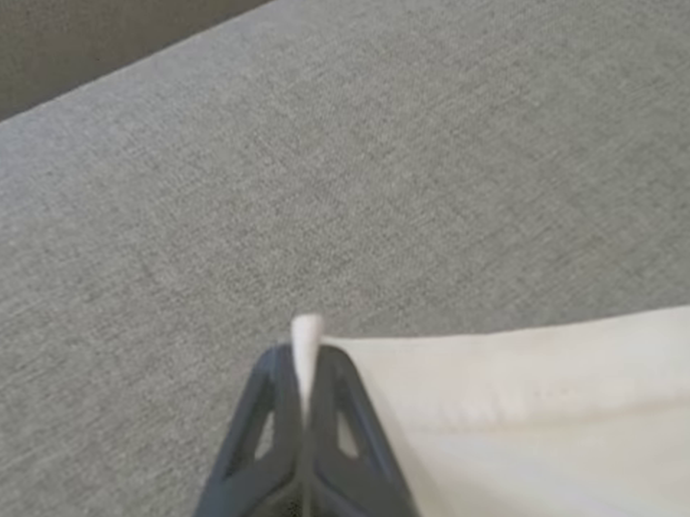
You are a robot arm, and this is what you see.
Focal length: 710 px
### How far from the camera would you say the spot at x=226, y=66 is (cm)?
17.5 cm

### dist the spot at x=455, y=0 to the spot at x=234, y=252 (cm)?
9.4 cm

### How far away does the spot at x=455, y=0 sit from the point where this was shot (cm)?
18.7 cm

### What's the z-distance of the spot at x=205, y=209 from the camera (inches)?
5.8 in

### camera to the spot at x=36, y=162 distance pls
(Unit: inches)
6.2 in

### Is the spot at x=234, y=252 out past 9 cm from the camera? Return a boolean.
True

